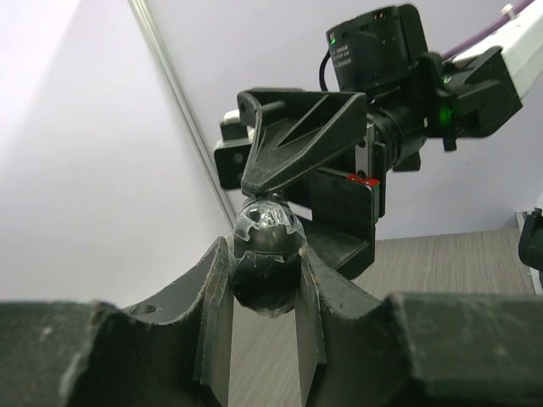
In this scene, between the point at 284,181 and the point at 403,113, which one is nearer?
the point at 284,181

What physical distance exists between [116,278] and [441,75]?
2.362ft

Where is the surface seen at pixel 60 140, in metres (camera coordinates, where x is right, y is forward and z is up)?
(-0.429, 0.668, 0.132)

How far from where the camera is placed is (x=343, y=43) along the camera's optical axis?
25.1 centimetres

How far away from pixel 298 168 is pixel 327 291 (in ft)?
0.24

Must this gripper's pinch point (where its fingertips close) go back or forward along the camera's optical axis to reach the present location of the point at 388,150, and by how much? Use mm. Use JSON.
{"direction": "forward", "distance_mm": 92}

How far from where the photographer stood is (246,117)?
0.768 feet

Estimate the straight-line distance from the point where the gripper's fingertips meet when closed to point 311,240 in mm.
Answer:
73

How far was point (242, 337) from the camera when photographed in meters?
0.65

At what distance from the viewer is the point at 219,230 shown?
3.327 ft

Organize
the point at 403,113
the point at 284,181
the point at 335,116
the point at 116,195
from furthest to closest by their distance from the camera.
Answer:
the point at 116,195, the point at 403,113, the point at 335,116, the point at 284,181

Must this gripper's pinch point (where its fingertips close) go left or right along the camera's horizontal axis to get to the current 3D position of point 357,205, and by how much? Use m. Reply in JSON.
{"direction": "right", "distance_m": 0.057}

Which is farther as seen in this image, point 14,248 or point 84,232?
point 84,232

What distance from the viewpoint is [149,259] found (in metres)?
0.80

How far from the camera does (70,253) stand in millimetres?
661

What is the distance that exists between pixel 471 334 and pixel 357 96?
155mm

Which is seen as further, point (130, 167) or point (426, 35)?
point (130, 167)

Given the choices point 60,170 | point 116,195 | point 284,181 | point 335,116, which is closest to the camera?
point 284,181

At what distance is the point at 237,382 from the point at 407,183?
535mm

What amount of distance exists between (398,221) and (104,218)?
2.201ft

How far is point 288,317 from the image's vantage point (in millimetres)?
652

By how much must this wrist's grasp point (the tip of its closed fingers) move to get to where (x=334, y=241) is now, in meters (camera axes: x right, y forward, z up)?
(0.043, 0.065, -0.005)

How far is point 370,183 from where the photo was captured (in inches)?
7.82

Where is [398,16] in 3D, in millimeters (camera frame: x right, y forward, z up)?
(94, 245, 140)

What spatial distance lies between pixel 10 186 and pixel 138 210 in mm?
258

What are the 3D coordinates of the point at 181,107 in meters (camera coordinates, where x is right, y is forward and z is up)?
(-0.255, 0.929, 0.274)

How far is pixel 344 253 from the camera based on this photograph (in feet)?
0.66
